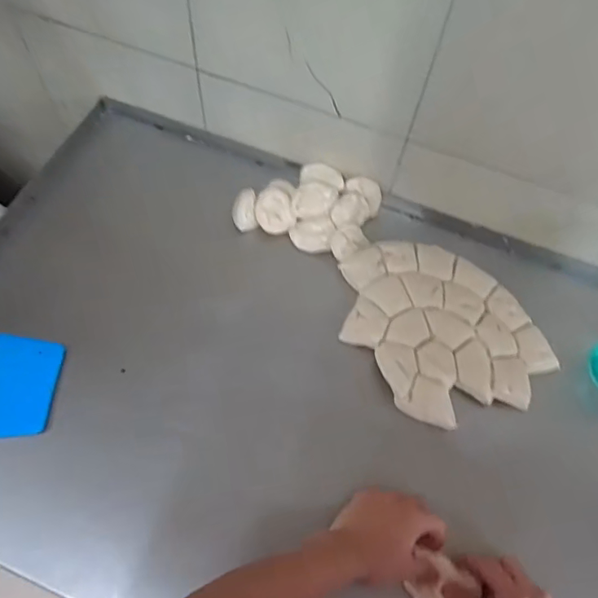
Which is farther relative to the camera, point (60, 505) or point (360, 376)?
point (360, 376)

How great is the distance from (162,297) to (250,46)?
0.33 meters

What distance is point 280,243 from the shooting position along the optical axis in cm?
72.0

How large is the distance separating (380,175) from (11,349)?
527mm

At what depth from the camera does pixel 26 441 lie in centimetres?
58.2

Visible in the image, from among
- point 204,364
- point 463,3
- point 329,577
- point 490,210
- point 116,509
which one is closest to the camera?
point 329,577

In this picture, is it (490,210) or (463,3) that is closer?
(463,3)

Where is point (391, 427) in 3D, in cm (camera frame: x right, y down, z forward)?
(11.4, 15.9, 63.6)

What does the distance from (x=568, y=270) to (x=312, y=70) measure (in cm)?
43.9

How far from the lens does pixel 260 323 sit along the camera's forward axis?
0.65 meters

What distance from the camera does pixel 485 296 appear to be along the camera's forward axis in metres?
0.69

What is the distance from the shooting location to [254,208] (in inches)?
28.39

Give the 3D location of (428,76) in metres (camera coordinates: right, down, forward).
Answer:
(0.145, -0.249, 0.574)

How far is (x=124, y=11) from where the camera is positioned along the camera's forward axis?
0.66 metres

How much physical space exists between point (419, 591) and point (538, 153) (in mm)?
496

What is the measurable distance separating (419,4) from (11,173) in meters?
1.01

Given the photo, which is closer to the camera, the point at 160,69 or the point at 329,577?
the point at 329,577

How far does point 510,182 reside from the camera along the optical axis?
636 millimetres

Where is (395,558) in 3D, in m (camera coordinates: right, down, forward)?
(0.094, 0.252, 0.499)

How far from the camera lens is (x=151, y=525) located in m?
0.54

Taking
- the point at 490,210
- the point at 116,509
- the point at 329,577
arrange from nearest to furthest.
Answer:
the point at 329,577 < the point at 116,509 < the point at 490,210

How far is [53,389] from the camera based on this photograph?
0.61 m

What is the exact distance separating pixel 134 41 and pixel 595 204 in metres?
0.62
